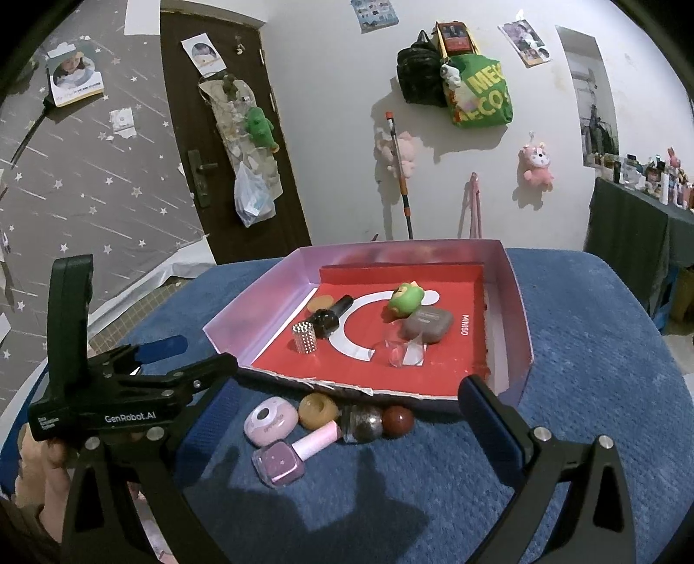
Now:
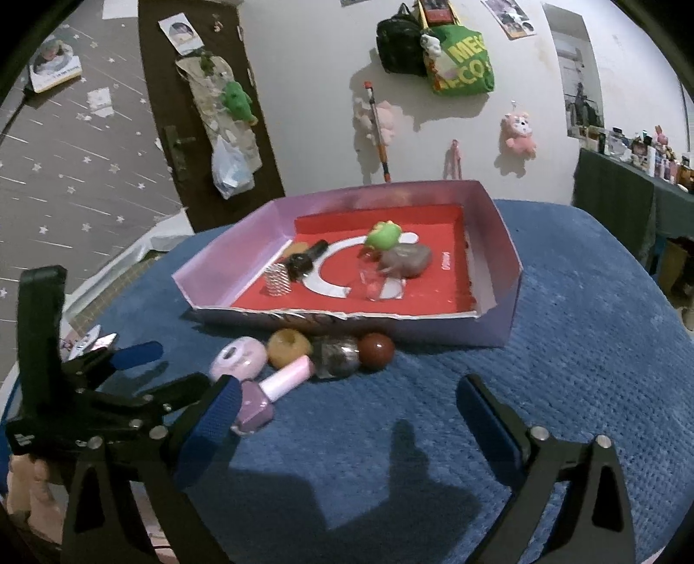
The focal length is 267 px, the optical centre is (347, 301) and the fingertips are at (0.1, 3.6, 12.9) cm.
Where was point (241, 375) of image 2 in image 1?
[274, 436]
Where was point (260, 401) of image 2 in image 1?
[293, 460]
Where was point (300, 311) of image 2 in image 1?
[331, 384]
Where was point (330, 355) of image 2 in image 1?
[357, 425]
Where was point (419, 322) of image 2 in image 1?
[437, 401]
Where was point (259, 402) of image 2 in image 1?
[292, 463]
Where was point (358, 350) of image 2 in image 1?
[382, 419]
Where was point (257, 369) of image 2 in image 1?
[289, 430]
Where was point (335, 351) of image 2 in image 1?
[361, 421]
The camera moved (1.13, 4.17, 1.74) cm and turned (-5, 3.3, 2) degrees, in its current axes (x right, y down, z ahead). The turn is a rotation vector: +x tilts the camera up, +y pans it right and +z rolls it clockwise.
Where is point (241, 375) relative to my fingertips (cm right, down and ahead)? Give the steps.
Same point in image 1: (274, 436)
Lens distortion: too large to triangulate
Depth: about 18.4 cm
Right of the camera: about -8.0 cm
Down from the camera: about 5.6 cm
Offset = (right, down, depth) - fingertips = (-8.0, 5.6, 18.4) - (0.1, 3.6, 12.9) = (-8.1, 2.0, 5.5) cm
Between the fingers? no
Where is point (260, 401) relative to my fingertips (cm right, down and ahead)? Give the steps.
Same point in image 1: (293, 460)
Lens distortion: too large to triangulate
Depth: about 16.4 cm
Right of the camera: about -5.8 cm
Down from the camera: about 6.7 cm
Offset = (right, down, depth) - fingertips = (-5.8, 6.7, 16.4) - (0.1, 3.6, 12.9) = (-5.9, 3.1, 3.5) cm
Between the fingers? no
